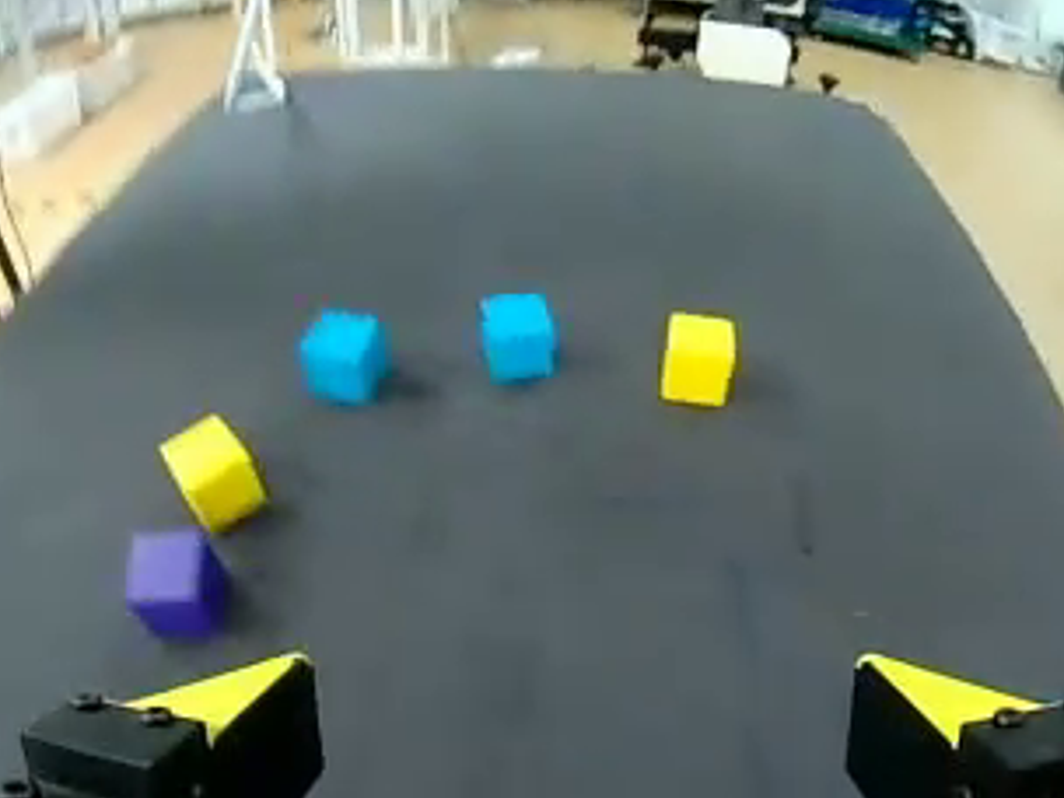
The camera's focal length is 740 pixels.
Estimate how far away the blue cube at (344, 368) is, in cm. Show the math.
Physical size ≈ 4.4 cm
Edge pixels: (344, 313), (344, 404)
Apparent size = 404 − 313 = 91 px
Distance = focal length × physical size / apparent size = 740 × 4.4 / 91 = 35.8 cm
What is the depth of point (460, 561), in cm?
28.5
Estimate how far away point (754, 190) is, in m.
0.52
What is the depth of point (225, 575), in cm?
26.3
